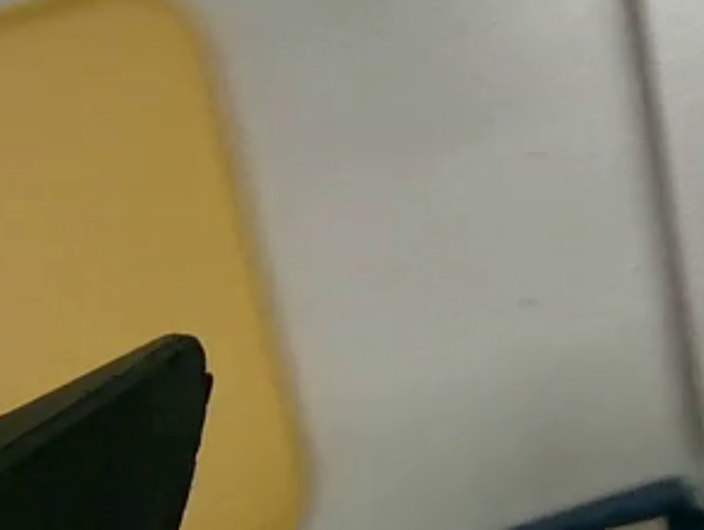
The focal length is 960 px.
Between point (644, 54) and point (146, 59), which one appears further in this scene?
point (146, 59)

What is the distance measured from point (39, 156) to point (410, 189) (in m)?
0.145

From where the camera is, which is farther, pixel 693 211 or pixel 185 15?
pixel 185 15

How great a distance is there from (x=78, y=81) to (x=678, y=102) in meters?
0.220

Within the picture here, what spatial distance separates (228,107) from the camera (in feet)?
1.176

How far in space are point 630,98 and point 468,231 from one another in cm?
7.3

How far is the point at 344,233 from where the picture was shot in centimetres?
35.0

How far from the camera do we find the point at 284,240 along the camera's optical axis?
0.357 m

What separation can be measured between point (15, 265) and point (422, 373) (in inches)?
6.46

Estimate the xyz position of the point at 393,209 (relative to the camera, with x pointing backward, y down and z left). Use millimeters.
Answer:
(-343, -20, -15)

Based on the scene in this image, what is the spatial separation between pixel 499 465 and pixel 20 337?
0.630 feet

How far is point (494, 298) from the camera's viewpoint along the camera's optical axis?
0.335 metres

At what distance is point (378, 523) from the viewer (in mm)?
358

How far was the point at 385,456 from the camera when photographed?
35.4cm

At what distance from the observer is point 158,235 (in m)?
0.371

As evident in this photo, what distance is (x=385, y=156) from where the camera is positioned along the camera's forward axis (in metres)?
0.342

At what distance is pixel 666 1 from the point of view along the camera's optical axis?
0.999ft

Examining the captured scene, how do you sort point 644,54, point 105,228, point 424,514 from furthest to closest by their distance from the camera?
point 105,228 → point 424,514 → point 644,54

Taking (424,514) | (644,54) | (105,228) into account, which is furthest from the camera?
(105,228)

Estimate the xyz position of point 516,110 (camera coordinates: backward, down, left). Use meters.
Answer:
(-0.325, -0.054, -0.057)

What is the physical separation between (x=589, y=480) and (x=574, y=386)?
34mm

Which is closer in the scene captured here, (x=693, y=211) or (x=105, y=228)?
(x=693, y=211)

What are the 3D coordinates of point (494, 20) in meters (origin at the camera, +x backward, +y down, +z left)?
(-0.324, -0.084, -0.049)
